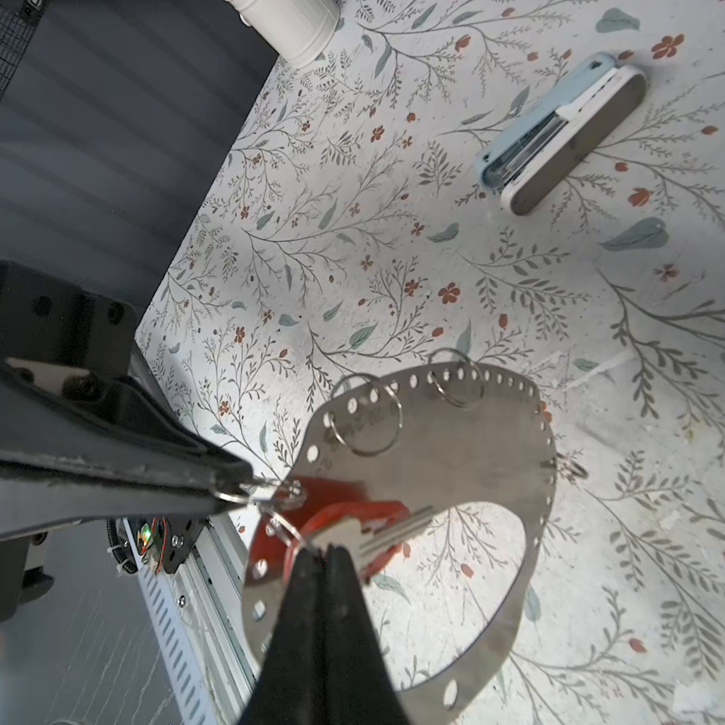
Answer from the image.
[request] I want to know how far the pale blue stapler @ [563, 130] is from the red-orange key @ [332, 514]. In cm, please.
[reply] 28.4 cm
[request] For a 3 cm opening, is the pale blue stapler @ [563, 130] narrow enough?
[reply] no
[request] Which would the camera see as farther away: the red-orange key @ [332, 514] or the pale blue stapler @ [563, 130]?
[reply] the pale blue stapler
